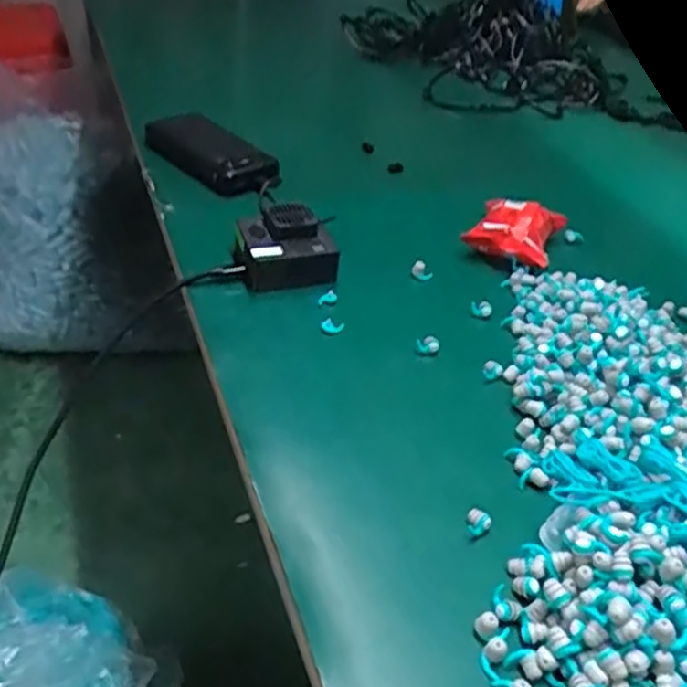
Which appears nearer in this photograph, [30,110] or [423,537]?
[423,537]

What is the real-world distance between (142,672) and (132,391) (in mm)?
834

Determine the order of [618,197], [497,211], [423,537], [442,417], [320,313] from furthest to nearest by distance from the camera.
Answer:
1. [618,197]
2. [497,211]
3. [320,313]
4. [442,417]
5. [423,537]

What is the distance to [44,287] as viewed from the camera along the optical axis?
56.62 inches

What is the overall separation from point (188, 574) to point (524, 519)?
88.5cm

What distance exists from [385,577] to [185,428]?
119.8 centimetres

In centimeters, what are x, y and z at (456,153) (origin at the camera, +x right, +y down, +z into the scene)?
(14.2, -23.9, 88.6)

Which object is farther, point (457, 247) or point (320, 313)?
point (457, 247)

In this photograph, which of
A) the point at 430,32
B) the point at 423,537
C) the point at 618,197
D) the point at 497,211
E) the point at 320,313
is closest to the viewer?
the point at 423,537

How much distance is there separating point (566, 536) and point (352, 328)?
25.0 cm

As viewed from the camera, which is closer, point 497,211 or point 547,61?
point 497,211

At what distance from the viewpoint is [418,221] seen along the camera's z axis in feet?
2.406

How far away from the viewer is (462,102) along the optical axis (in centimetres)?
101.4

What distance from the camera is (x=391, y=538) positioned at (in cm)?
43.0

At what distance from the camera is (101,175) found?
54.38 inches

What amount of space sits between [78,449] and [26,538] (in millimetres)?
302

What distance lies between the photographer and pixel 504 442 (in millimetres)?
497

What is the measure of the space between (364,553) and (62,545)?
96.1 cm

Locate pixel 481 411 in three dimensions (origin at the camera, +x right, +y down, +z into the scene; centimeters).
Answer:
(10.2, 5.0, 52.1)

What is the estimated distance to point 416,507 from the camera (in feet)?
1.480

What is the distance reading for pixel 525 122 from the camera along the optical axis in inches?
39.59

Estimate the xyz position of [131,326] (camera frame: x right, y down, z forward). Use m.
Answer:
(-0.458, -0.036, 1.516)

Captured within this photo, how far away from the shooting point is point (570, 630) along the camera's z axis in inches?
14.37
